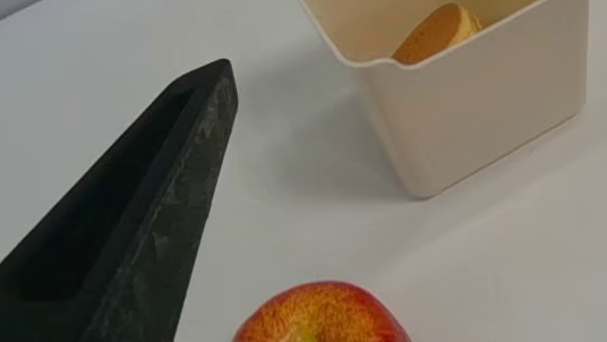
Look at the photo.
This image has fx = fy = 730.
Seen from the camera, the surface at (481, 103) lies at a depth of 32.3 centimetres.
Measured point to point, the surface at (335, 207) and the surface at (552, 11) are 15.8 centimetres apart.
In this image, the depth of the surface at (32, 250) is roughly 8.9 centimetres.
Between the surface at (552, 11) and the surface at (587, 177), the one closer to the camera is the surface at (552, 11).
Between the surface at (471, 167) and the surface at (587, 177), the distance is 5.9 centimetres.
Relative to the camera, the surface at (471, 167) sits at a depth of 36.5 centimetres.
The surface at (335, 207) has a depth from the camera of 39.3 centimetres.
